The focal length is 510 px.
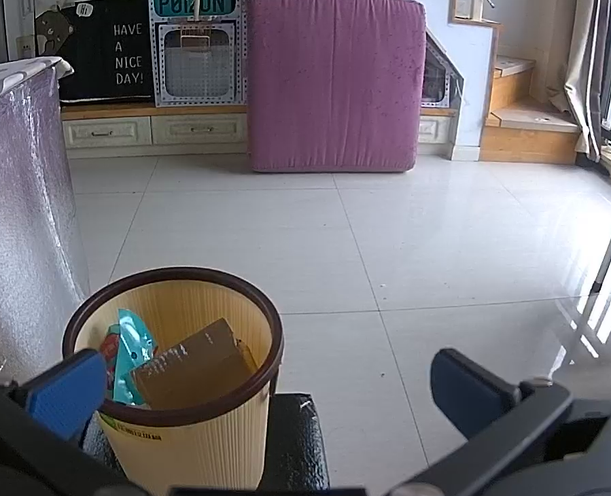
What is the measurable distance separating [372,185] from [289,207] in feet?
1.349

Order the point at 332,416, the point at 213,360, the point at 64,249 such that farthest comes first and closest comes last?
1. the point at 332,416
2. the point at 64,249
3. the point at 213,360

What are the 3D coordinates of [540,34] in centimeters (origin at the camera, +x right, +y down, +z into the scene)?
(135.8, -118.9, 247.3)

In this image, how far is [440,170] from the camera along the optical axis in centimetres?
223.9

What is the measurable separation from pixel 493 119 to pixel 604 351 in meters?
1.396

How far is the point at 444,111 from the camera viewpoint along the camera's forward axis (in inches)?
88.92

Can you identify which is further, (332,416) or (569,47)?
(569,47)

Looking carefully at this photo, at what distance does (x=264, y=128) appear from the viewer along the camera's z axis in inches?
78.48

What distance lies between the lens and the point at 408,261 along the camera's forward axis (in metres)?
1.600

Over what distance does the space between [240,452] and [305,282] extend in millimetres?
956

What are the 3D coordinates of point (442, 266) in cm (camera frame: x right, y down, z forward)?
(43.7, 6.1, 157.8)

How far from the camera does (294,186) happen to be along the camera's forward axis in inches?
80.09

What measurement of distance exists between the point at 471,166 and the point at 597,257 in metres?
0.835

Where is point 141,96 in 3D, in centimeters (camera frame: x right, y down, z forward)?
(-75.0, -69.5, 215.8)

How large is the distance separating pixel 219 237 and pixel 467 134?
134.7 centimetres

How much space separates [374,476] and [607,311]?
96.2 centimetres

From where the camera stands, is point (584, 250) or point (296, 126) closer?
point (584, 250)

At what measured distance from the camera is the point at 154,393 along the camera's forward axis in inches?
20.62

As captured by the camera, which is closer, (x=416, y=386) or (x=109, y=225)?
(x=416, y=386)

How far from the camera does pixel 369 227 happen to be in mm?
1775

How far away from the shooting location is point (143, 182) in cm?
201.6

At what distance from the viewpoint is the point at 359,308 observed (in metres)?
1.389

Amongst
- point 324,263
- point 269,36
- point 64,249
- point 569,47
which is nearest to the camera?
point 64,249
